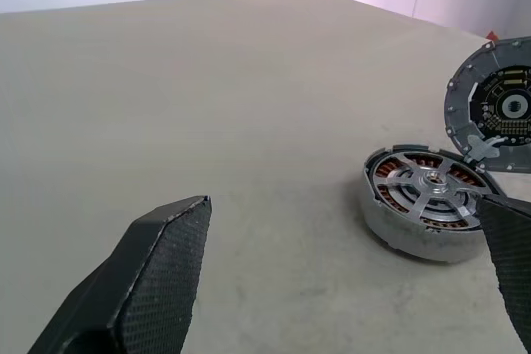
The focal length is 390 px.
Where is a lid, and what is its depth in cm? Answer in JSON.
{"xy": [523, 98], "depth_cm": 22.1}
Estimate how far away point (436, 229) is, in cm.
22.0
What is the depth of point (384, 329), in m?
0.203
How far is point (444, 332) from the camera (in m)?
0.204
